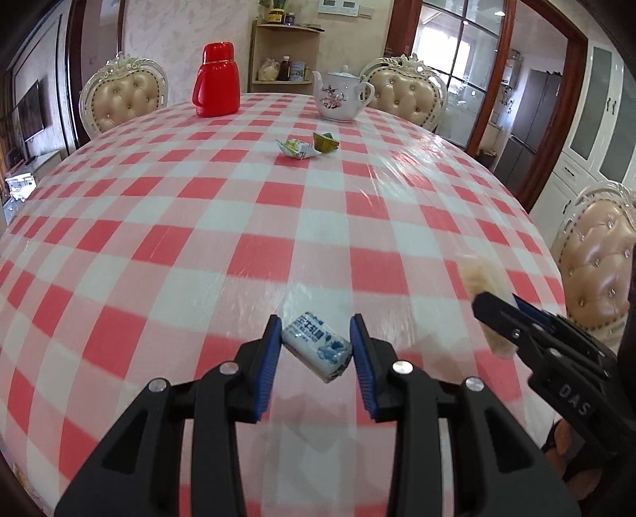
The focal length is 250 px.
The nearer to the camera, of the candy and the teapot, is the candy.
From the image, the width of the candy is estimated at 2 centimeters.
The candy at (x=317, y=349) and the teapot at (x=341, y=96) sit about 65 centimeters from each other.
